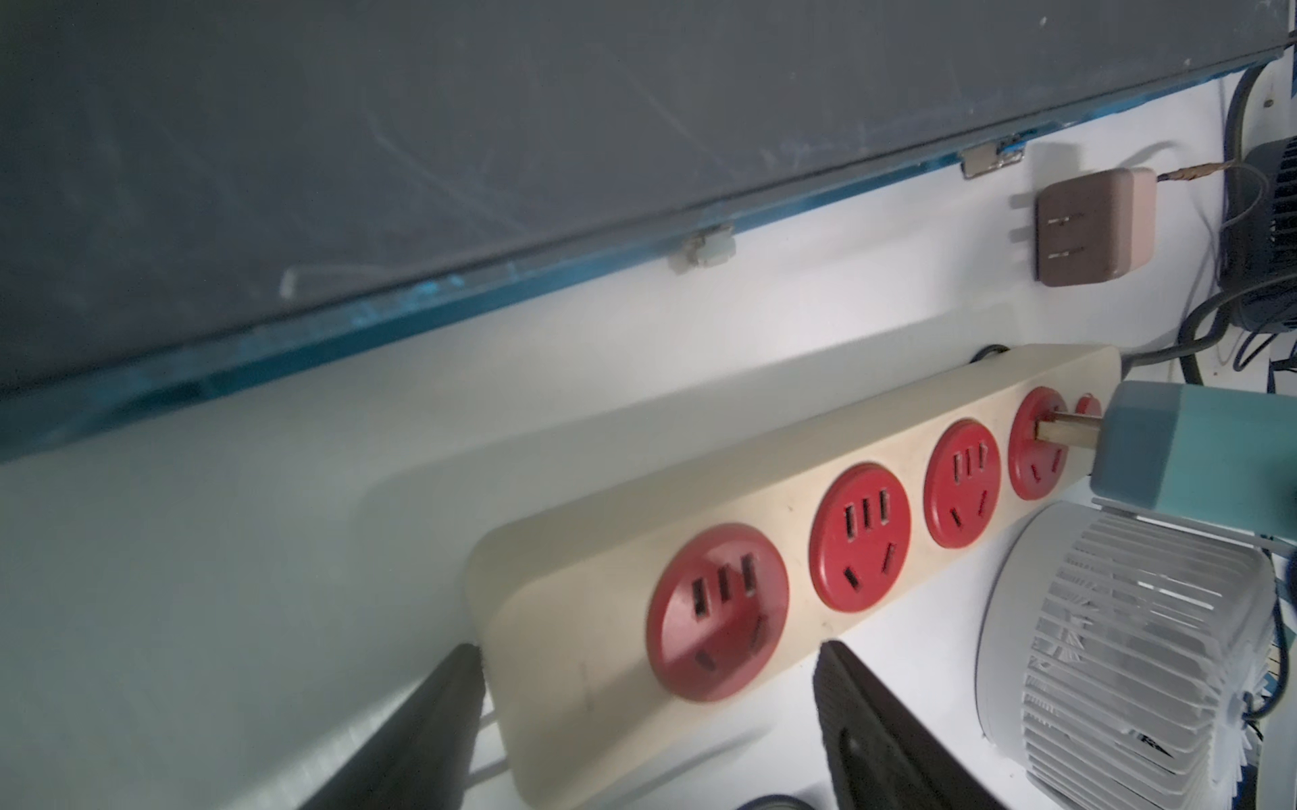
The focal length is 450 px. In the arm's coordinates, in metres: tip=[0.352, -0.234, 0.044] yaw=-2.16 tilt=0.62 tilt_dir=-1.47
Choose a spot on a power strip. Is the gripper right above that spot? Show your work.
Power strip: pixel (565, 572)
Spot straight below the gripper: (647, 659)
Gap right in the image ≈ -0.017 m
Gap up in the image ≈ 0.021 m
Image right, in the arm's axes = (cos(yaw), sin(yaw)) = (cos(-2.16), sin(-2.16)) = (-0.556, -0.831)
Image up, in the arm's axes = (-sin(yaw), cos(yaw)) = (0.831, -0.556)
Move = gap right · image right + gap up · image up = -0.017 · (-0.556, -0.831) + 0.021 · (0.831, -0.556) = (0.027, 0.002) m
Target = tip + move = (0.352, -0.234) + (0.027, 0.002) = (0.379, -0.232) m
Distance to move = √(0.027² + 0.002²) = 0.027 m
Lined up (within 0.02 m)? 0.027 ≥ 0.02, so no
